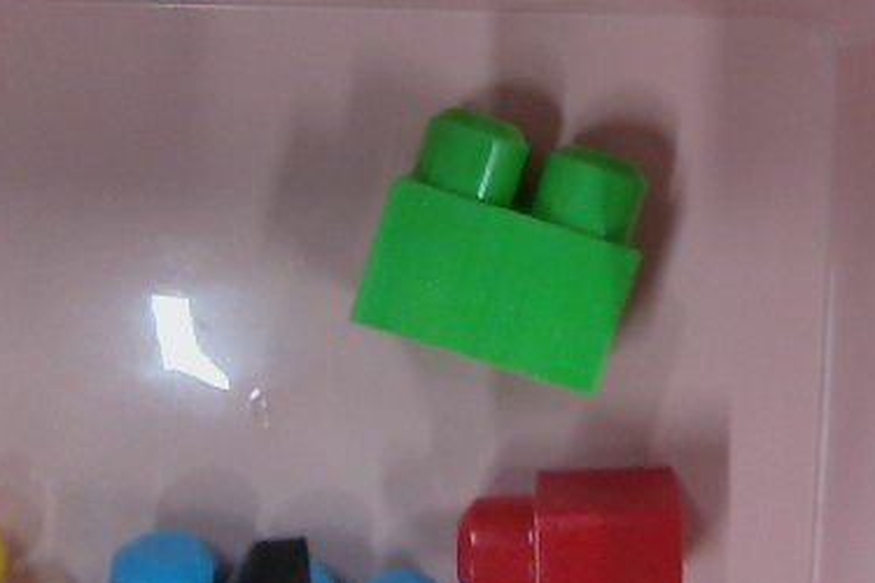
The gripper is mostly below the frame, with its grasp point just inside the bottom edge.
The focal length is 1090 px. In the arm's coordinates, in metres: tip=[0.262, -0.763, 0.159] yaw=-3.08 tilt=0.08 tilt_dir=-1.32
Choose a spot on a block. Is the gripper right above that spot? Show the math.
Block: at (486, 278)
Going straight down, the gripper lands at: (608, 356)
Offset right in the picture ~ -0.030 m
Offset up in the picture ~ 0.028 m
Picture right, in the arm's axes = (cos(yaw), sin(yaw)) = (cos(-3.08), sin(-3.08)) = (-0.998, -0.062)
Picture up, in the arm's axes = (-sin(yaw), cos(yaw)) = (0.062, -0.998)
Move = offset right * picture right + offset up * picture up = -0.030 * (-0.998, -0.062) + 0.028 * (0.062, -0.998) = (0.032, -0.026) m
Goal = tip + move = (0.262, -0.763) + (0.032, -0.026) = (0.294, -0.789) m
Length of the move = sqrt(0.032**2 + (-0.026)**2) = 0.041 m
Lined up (within 0.02 m)? 0.041 >= 0.02, so no
